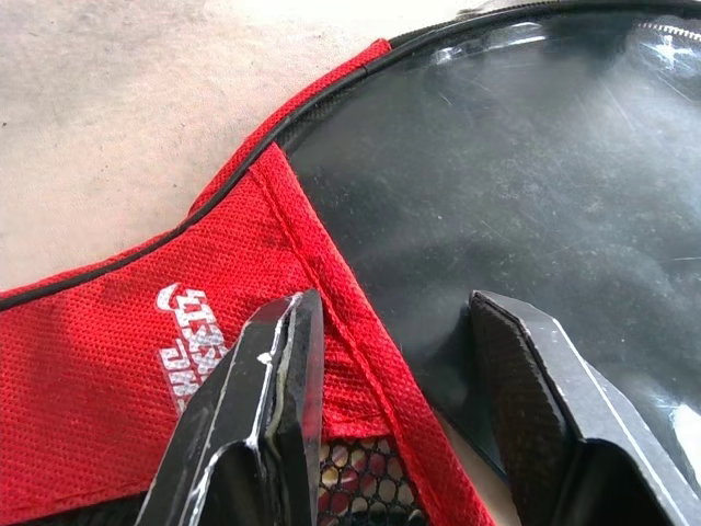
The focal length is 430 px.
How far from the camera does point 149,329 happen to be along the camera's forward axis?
9.8 cm

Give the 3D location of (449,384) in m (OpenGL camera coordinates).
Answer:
(0.024, -0.027, -0.098)

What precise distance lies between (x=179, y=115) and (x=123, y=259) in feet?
0.207

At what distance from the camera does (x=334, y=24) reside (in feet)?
0.525

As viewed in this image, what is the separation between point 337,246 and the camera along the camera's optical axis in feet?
0.355

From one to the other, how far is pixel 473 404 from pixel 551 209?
0.178 ft

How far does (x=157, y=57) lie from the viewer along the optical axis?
0.156 metres

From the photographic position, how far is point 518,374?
7.1 centimetres

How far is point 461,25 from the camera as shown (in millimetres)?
135

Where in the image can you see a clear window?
(526,174)

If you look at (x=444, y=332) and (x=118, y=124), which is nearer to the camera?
(x=444, y=332)

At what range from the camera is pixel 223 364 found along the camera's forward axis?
2.73 inches

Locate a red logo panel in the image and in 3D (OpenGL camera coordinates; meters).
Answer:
(133, 362), at (-0.047, -0.022, -0.095)

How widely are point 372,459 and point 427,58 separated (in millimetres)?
114

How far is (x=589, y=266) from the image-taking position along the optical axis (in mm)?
106

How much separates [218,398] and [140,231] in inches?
3.31

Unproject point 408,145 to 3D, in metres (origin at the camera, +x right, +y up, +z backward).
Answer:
(0.018, 0.033, -0.119)

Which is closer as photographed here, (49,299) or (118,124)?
(49,299)

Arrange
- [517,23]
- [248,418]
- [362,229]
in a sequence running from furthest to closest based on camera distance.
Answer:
[517,23] > [362,229] > [248,418]
